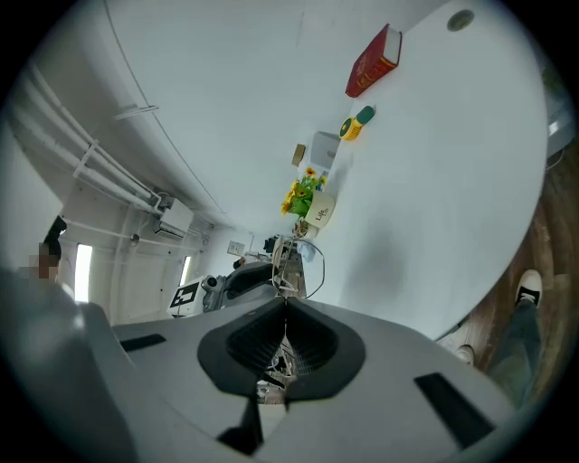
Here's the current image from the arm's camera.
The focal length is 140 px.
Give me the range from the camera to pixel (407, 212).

0.18 m.

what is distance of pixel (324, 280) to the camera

0.38 m.

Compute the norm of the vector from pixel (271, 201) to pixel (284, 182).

0.55 m.

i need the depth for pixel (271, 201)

1.96 m.

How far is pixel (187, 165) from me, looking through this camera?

1.46 m.

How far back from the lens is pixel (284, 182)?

1.46 m.

